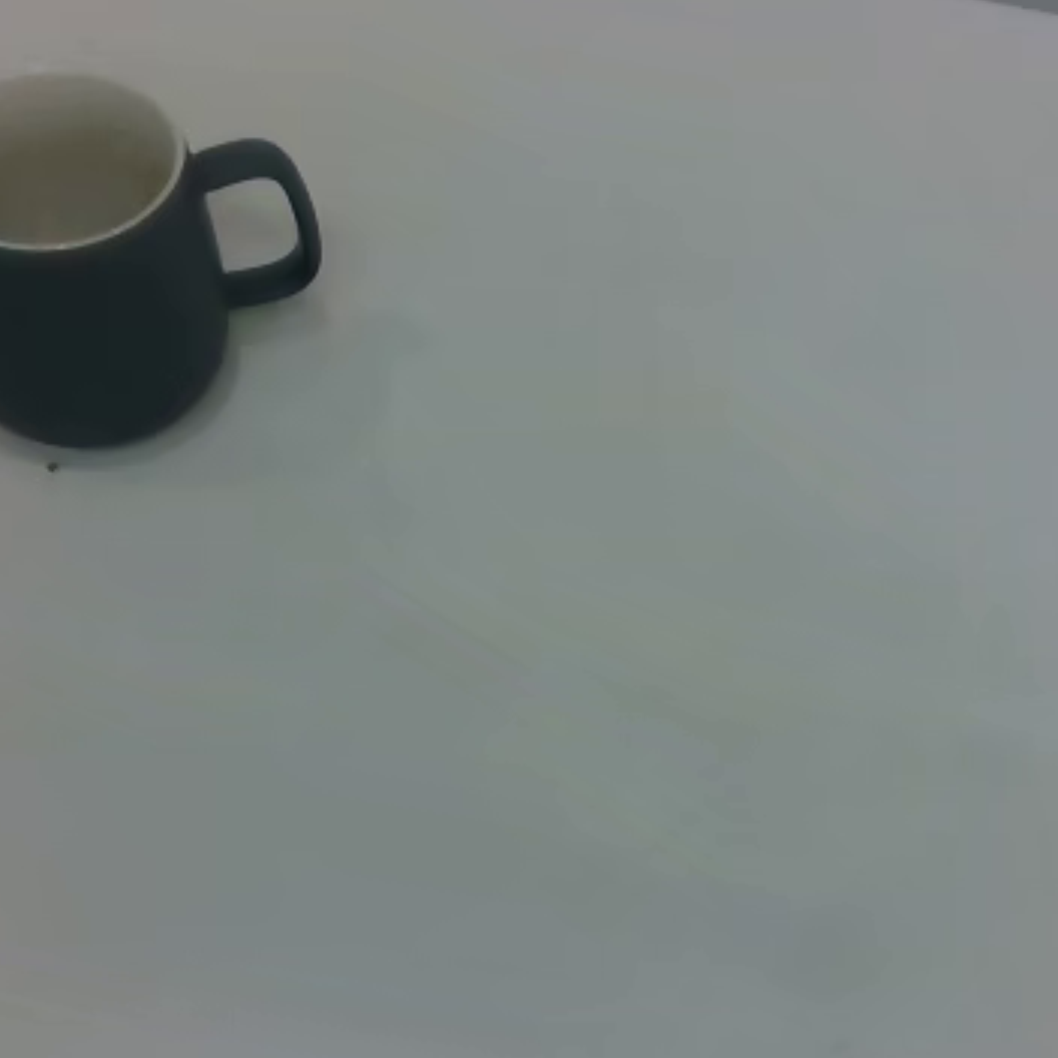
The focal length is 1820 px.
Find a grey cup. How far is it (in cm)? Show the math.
Pixel: (61, 317)
Edges: (30, 437), (158, 106)
Size in pixels = √((158 - 30)² + (437 - 106)²) = 355 px
Physical size ≈ 11.1 cm
Depth = focal length × physical size / size in pixels = 1820 × 11.1 / 355 = 56.9 cm
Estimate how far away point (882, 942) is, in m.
0.515
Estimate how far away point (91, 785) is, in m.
0.531
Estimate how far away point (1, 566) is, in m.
0.570
